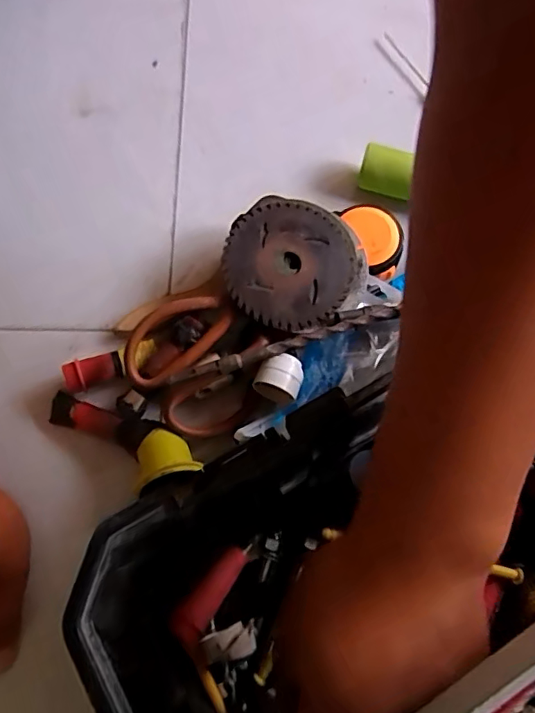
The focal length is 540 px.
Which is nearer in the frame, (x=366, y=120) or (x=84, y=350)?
(x=84, y=350)

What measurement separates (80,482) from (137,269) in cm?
18.8

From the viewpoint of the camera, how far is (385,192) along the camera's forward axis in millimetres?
482

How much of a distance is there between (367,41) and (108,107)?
0.29 meters

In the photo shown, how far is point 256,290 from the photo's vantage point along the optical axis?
1.361ft

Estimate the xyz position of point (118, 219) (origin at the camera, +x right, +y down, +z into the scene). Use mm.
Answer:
(-139, -128, 501)

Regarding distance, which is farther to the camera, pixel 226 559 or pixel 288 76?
pixel 288 76

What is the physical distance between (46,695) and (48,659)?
22 millimetres

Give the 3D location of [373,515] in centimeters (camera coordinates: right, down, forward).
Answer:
(4.9, 7.3, 24.7)

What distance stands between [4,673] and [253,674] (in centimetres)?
17.2

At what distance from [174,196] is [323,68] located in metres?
0.23

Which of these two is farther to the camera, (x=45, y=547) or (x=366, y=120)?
(x=366, y=120)

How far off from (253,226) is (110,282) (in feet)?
0.47

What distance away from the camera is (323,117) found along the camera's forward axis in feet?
1.80

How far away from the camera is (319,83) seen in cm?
56.8

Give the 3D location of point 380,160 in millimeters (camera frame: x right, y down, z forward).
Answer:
(104, -179, 481)

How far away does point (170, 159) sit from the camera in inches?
20.56

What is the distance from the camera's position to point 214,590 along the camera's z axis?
0.37 m

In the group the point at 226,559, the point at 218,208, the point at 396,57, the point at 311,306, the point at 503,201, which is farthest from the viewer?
the point at 396,57

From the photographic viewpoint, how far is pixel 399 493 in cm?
23.8

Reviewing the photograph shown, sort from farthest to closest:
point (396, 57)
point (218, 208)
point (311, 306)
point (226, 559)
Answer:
1. point (396, 57)
2. point (218, 208)
3. point (311, 306)
4. point (226, 559)

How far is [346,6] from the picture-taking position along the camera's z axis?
0.59 metres

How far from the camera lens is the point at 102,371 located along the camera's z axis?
425 mm
